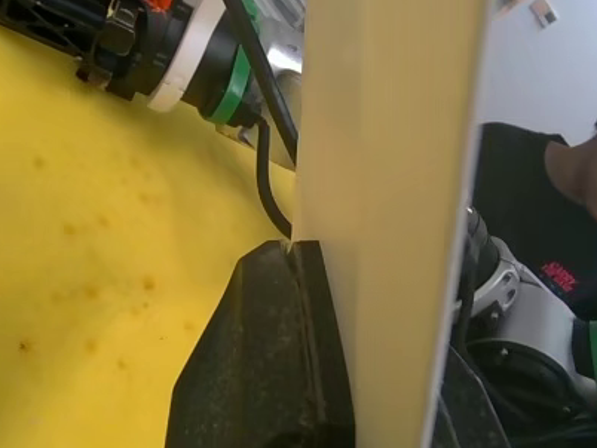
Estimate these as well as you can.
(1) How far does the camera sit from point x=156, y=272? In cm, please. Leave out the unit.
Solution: 23.7
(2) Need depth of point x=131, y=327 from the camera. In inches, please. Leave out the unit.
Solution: 8.3
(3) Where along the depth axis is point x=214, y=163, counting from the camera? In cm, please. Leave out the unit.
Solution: 32.2
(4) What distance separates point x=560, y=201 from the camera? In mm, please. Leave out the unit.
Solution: 995
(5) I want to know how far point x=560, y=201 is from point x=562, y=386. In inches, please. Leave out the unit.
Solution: 29.7
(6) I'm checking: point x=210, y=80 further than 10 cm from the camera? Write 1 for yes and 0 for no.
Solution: 1
